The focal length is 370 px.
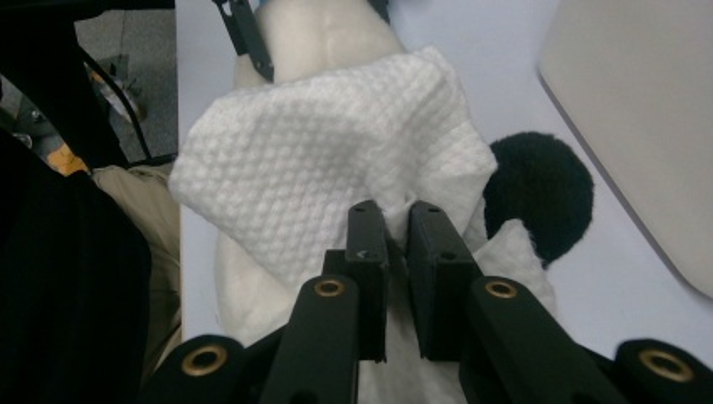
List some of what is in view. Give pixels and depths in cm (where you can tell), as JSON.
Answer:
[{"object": "white textured wipe", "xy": [320, 159], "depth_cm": 11.2}, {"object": "black ear", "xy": [538, 191]}]

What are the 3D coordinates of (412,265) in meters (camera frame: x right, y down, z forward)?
(0.015, 0.016, 0.094)

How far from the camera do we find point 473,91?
0.326 m

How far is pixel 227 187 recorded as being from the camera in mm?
108

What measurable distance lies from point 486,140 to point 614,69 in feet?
0.312

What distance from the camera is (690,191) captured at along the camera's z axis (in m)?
0.212

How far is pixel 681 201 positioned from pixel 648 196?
0.022 metres

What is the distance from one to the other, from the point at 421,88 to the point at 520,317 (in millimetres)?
76

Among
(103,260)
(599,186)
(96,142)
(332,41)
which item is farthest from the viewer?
(96,142)

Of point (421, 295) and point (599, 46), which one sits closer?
point (421, 295)

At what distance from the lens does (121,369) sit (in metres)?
0.311

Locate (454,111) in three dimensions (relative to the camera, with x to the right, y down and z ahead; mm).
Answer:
(34, -31, 125)

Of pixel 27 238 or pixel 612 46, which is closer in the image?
pixel 612 46

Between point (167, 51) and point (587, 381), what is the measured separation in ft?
5.503

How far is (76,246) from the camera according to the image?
1.026 feet

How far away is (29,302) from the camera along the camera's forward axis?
0.266m

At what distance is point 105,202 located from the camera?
371mm

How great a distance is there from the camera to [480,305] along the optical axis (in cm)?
6.5
